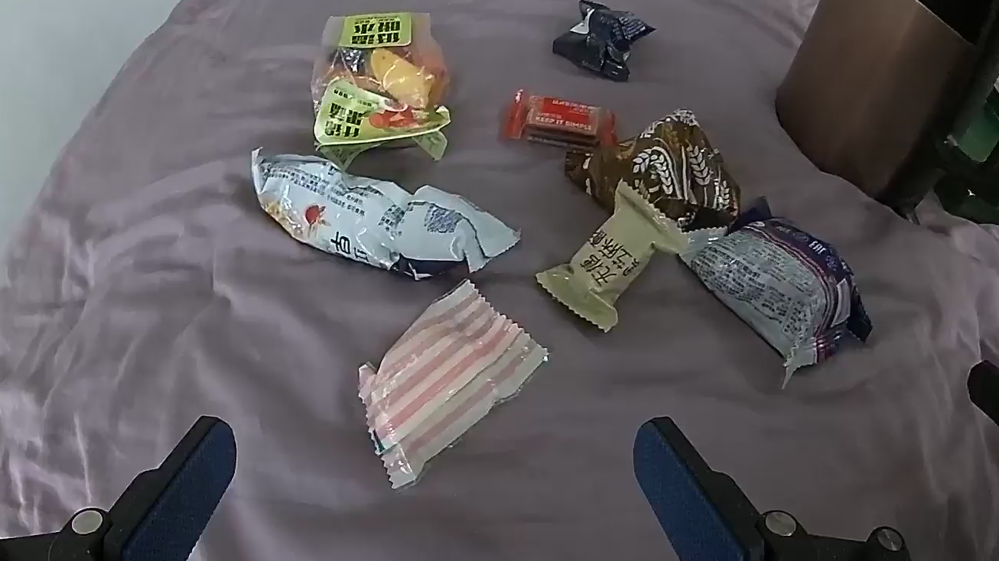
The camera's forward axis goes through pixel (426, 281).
Question: How is the red bar positioned relative to the camera? Give its x, y, z in mm, where the axes are x right, y down, z forward.
Answer: [69, -88, 240]

Question: Report x, y, z in mm for the beige bar wrapper, relative to the camera, with axes x right, y down, z forward.
Answer: [72, -10, 180]

Question: Taking the camera as the origin, where is the small dark navy pouch? Express it as x, y, z in mm along x right, y down, z forward.
Answer: [109, -160, 262]

Question: From the gripper camera's point of view, where exactly is the pink-and-white striped packet? Please answer with x, y, z in mm using the axes x right, y down, z forward.
Answer: [4, 36, 172]

